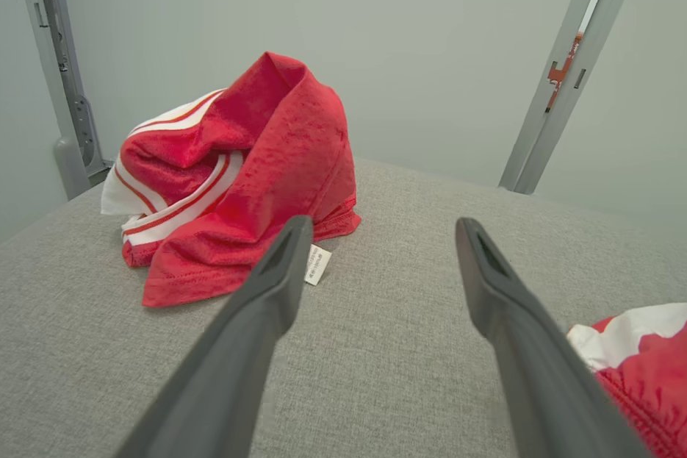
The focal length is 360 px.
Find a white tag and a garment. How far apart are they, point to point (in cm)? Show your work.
White tag: at (321, 262), depth ≈ 25.6 cm
Garment: at (210, 199), depth ≈ 25.4 cm
Offset in the image plane ≈ 9.0 cm
Depth offset = 25.6 − 25.4 = 0.2 cm
Straight-line distance = √(offset in the image plane² + depth offset²) = √(9.0² + 0.2²) = 9.0 cm
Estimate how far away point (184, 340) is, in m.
0.209
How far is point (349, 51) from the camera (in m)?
0.666
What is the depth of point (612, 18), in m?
0.577
